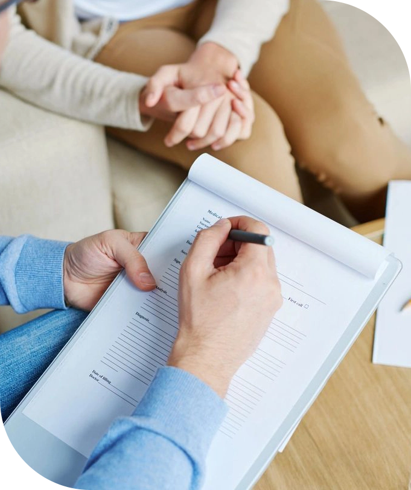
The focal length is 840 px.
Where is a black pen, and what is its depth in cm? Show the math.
Pixel: (251, 238)
Endpoints: (228, 233), (273, 241)
Apparent size = √((273 - 228)² + (241 - 233)²) = 46 px
Physical size ≈ 4.6 cm
Distance = focal length × physical size / apparent size = 840 × 4.6 / 46 = 84.0 cm
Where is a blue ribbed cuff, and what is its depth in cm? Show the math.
Pixel: (183, 410)
Endpoints: (153, 379), (212, 437)
Apparent size = √((212 - 153)² + (437 - 379)²) = 83 px
Physical size ≈ 7.9 cm
Distance = focal length × physical size / apparent size = 840 × 7.9 / 83 = 80.0 cm
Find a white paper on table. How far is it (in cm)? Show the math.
Pixel: (401, 289)
Endpoints: (392, 365), (401, 180)
Apparent size = √((401 - 392)² + (365 - 180)²) = 185 px
Physical size ≈ 23.2 cm
Distance = focal length × physical size / apparent size = 840 × 23.2 / 185 = 105.3 cm
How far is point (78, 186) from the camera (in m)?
1.24
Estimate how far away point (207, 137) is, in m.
1.24
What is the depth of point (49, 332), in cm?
95.5
